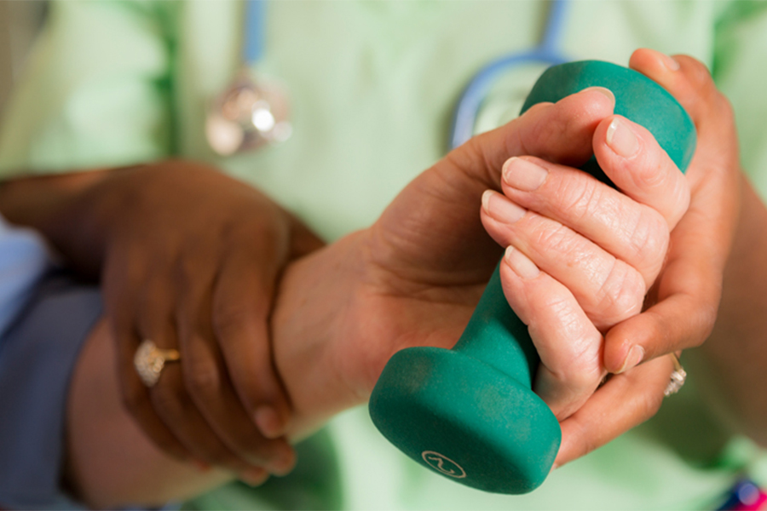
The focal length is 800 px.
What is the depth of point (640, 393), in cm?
21.1
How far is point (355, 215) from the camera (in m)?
0.360
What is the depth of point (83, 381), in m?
0.373
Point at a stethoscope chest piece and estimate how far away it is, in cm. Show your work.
Location: (248, 116)
Edges: (208, 140), (285, 94)
Span in pixels = √((285 - 208)² + (140 - 94)²) = 90 px
Actual span ≈ 4.2 cm
Distance = focal length × actual span / span in pixels = 800 × 4.2 / 90 = 37.3 cm
